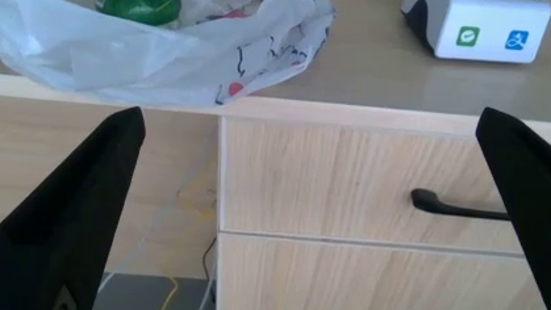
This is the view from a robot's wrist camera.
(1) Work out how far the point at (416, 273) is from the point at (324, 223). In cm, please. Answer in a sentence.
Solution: Between the point at (416, 273) and the point at (324, 223), the distance is 12.2 centimetres.
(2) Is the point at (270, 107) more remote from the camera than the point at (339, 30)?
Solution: nope
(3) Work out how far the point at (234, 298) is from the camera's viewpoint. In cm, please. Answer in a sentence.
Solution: Relative to the camera, the point at (234, 298) sits at a depth of 46.4 centimetres.
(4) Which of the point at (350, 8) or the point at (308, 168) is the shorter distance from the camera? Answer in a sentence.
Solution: Looking at the point at (350, 8) and the point at (308, 168), what sits nearer the lens is the point at (308, 168).
